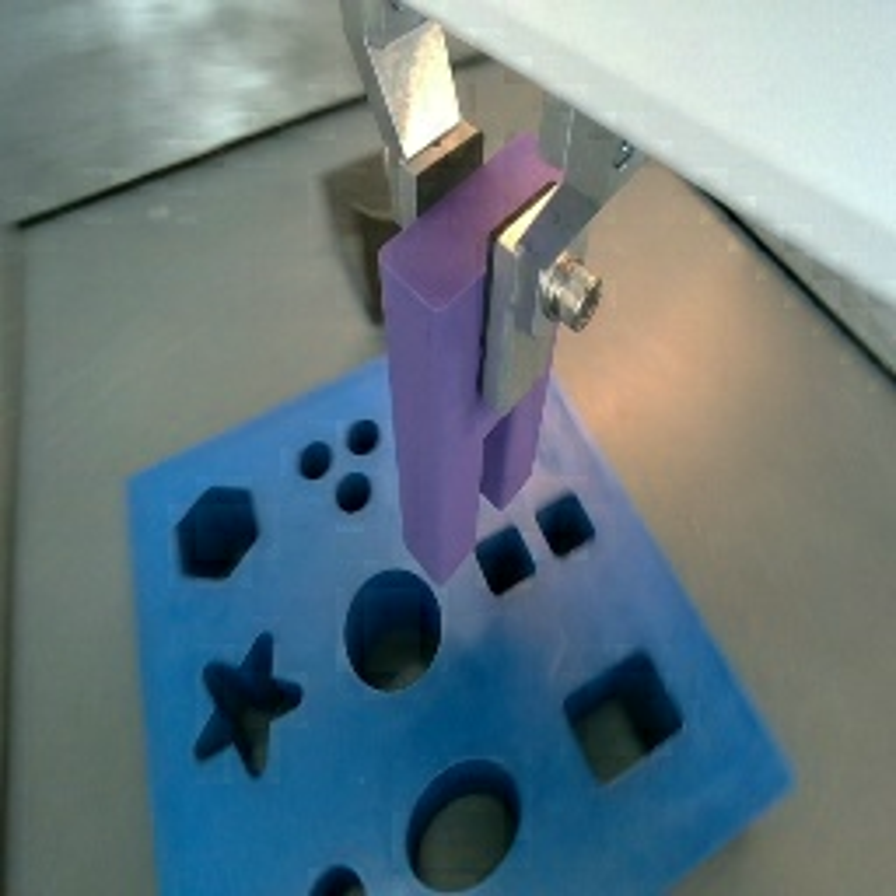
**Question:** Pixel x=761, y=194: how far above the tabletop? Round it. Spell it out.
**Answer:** Twenty-four centimetres

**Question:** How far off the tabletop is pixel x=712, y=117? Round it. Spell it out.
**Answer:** Twenty-four centimetres

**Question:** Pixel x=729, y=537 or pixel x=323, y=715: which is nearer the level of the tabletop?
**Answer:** Pixel x=729, y=537

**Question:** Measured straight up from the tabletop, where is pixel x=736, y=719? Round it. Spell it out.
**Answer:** Five centimetres

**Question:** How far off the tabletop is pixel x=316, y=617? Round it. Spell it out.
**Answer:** Five centimetres

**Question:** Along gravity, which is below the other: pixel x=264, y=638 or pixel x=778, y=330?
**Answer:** Pixel x=778, y=330

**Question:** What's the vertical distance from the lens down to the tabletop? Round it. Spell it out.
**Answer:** Twenty-eight centimetres

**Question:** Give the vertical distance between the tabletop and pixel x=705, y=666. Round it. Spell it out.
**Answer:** Five centimetres

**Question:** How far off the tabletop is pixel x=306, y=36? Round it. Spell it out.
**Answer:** Five centimetres

